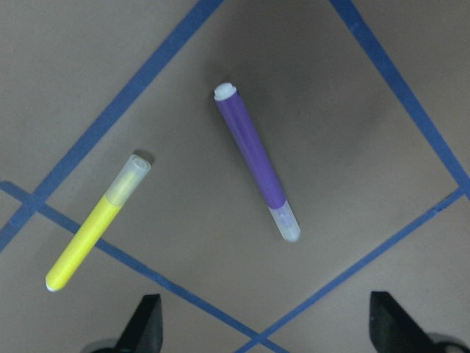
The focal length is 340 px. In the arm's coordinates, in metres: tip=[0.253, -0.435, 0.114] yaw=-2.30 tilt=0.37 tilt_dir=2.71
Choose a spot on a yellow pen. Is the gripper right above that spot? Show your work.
Yellow pen: at (136, 168)
Where the gripper would land: (237, 189)
Gap right in the picture ~ -0.069 m
Gap up in the picture ~ 0.029 m
Picture right, in the arm's axes = (cos(yaw), sin(yaw)) = (cos(-2.30), sin(-2.30)) = (-0.666, -0.746)
Picture up, in the arm's axes = (-sin(yaw), cos(yaw)) = (0.746, -0.666)
Move = gap right * picture right + gap up * picture up = -0.069 * (-0.666, -0.746) + 0.029 * (0.746, -0.666) = (0.068, 0.032) m
Target = tip + move = (0.253, -0.435) + (0.068, 0.032) = (0.321, -0.403) m
Length of the move = sqrt(0.068**2 + 0.032**2) = 0.075 m
Lined up (within 0.02 m)? 0.075 >= 0.02, so no
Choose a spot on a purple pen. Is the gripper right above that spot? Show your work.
Purple pen: at (229, 101)
Where the gripper would land: (237, 189)
Gap right in the picture ~ -0.005 m
Gap up in the picture ~ 0.072 m
Picture right, in the arm's axes = (cos(yaw), sin(yaw)) = (cos(-2.30), sin(-2.30)) = (-0.666, -0.746)
Picture up, in the arm's axes = (-sin(yaw), cos(yaw)) = (0.746, -0.666)
Move = gap right * picture right + gap up * picture up = -0.005 * (-0.666, -0.746) + 0.072 * (0.746, -0.666) = (0.057, -0.044) m
Target = tip + move = (0.253, -0.435) + (0.057, -0.044) = (0.310, -0.479) m
Length of the move = sqrt(0.057**2 + (-0.044)**2) = 0.072 m
Lined up (within 0.02 m)? 0.072 >= 0.02, so no
